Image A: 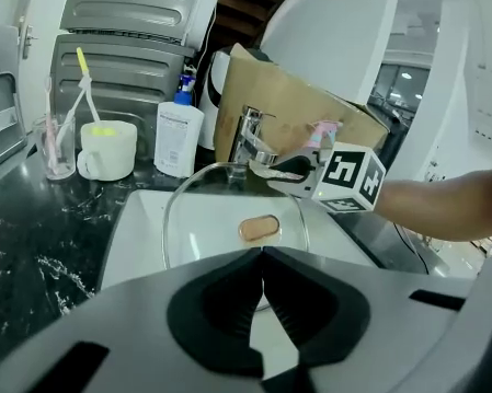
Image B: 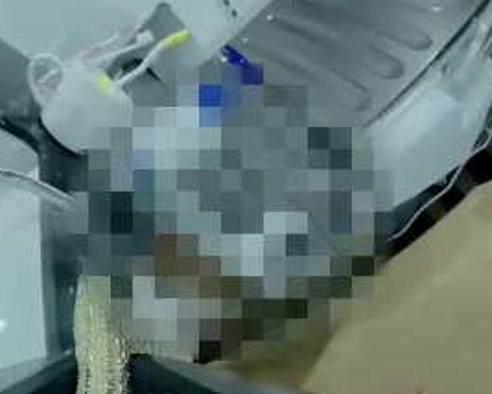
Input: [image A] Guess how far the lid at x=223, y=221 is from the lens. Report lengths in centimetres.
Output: 32.5 centimetres.
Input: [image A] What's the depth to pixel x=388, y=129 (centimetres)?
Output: Its depth is about 48.6 centimetres.
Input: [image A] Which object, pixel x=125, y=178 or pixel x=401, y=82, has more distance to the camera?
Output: Farther: pixel x=401, y=82
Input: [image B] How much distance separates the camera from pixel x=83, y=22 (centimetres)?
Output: The depth is 150.7 centimetres.
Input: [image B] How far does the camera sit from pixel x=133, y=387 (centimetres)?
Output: 8.9 centimetres or so.
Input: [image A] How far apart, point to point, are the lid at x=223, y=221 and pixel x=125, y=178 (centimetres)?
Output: I'd say 20.8 centimetres.
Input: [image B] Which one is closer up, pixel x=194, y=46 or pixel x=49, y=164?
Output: Pixel x=49, y=164 is in front.
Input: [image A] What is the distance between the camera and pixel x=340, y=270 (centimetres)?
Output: Pixel x=340, y=270 sits about 6.8 centimetres away.
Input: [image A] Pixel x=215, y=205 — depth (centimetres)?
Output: About 34.5 centimetres from the camera.
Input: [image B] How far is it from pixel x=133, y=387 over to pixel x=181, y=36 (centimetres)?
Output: It's about 47.5 centimetres.
